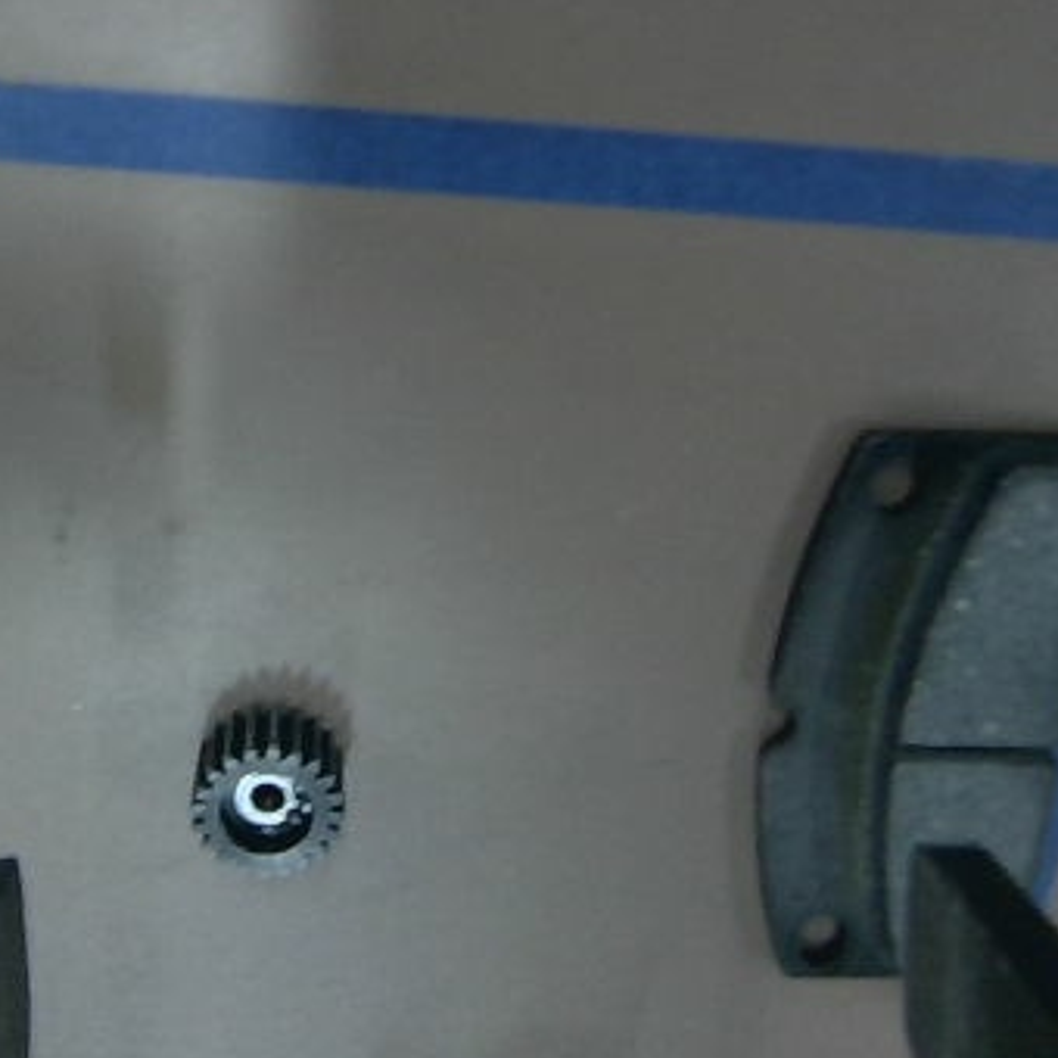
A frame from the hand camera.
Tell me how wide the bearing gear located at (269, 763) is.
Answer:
Approximately 0.021 metres
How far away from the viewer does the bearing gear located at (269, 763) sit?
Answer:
Approximately 0.200 metres
